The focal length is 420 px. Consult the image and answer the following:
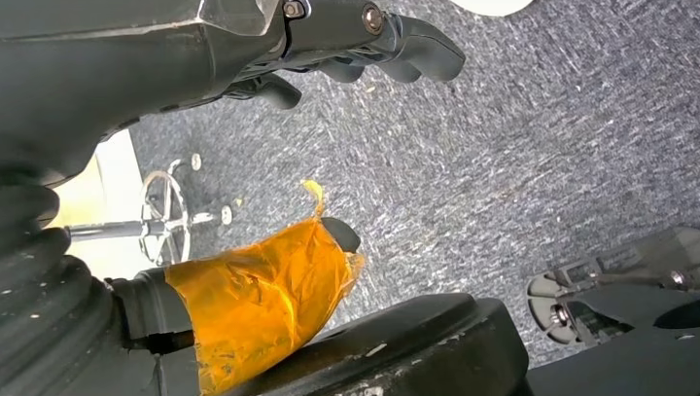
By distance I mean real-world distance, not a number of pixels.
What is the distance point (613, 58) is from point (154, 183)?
117.0 centimetres

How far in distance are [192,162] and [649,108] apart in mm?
1033

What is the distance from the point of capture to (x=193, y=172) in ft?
3.758

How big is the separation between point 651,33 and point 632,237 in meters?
0.245

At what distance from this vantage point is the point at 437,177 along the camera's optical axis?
26.55 inches

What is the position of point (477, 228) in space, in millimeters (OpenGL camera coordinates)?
(191, -45, -627)

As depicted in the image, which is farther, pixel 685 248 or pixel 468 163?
pixel 468 163

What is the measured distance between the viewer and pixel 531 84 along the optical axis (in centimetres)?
58.3

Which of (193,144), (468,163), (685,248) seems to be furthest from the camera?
(193,144)

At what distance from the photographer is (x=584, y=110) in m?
0.538

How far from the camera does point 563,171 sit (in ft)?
1.812

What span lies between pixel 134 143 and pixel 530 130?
1269 millimetres

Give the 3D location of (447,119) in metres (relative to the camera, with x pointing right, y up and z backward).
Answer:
(0.155, 0.126, -0.666)

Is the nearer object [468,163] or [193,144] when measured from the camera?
[468,163]

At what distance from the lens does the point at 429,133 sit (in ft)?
2.250

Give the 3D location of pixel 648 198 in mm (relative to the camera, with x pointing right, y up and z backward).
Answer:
(354, -1, -491)

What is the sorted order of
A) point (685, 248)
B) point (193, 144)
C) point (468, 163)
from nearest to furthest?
point (685, 248) < point (468, 163) < point (193, 144)

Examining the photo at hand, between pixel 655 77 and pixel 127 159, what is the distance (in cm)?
134.7

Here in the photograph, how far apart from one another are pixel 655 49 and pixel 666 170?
145mm

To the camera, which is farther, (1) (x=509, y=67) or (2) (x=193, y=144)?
(2) (x=193, y=144)

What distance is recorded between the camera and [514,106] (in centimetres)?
59.7

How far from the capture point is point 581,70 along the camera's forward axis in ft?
1.772

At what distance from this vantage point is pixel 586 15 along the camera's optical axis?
53.8 cm
